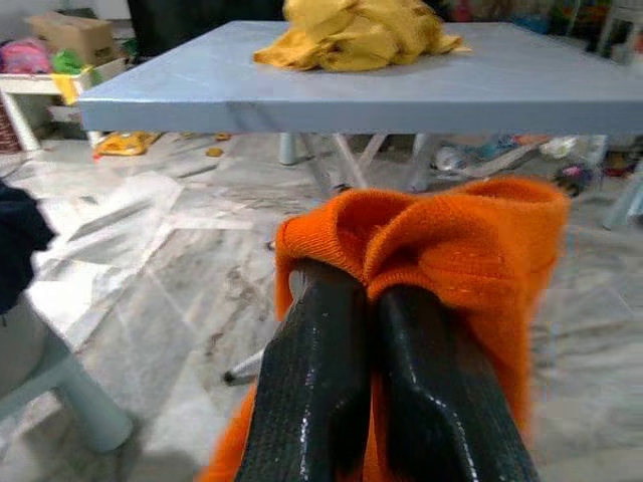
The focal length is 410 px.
point [401, 285] z distance from camera (cm) = 7.3
point [343, 208] or point [106, 307] farther away = point [106, 307]
range to point [85, 439] (cm) = 83.0
camera-to-point [169, 270] distance (cm) = 134.8
deeper of point [64, 344] and point [358, 275] = point [64, 344]
